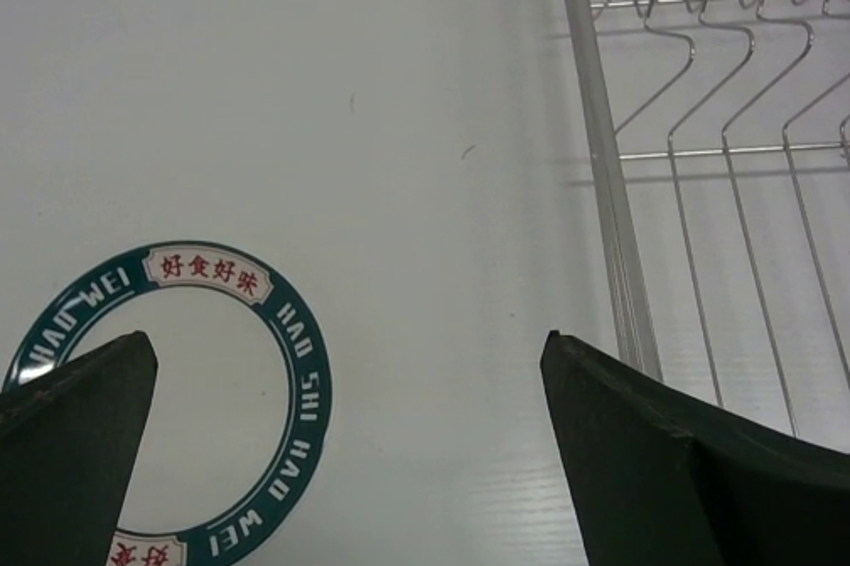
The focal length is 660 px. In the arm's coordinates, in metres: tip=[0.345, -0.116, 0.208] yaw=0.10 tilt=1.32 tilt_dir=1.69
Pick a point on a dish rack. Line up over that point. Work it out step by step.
Dish rack: at (741, 36)
Going straight down, the gripper lands at: (389, 479)
Offset right in the image ≈ 0.226 m
Offset up in the image ≈ 0.260 m
Image right, in the arm's axes = (cos(yaw), sin(yaw)) = (cos(0.10), sin(0.10)) = (0.995, 0.100)
Image up, in the arm's axes = (-sin(yaw), cos(yaw)) = (-0.100, 0.995)
Move = offset right · image right + offset up · image up = 0.226 · (0.995, 0.100) + 0.260 · (-0.100, 0.995) = (0.199, 0.281) m
New position = tip + move = (0.345, -0.116) + (0.199, 0.281) = (0.544, 0.165) m
Distance to move = √(0.199² + 0.281²) = 0.344 m
Lined up to begin with (within 0.02 m)? 0.344 ≥ 0.02, so no
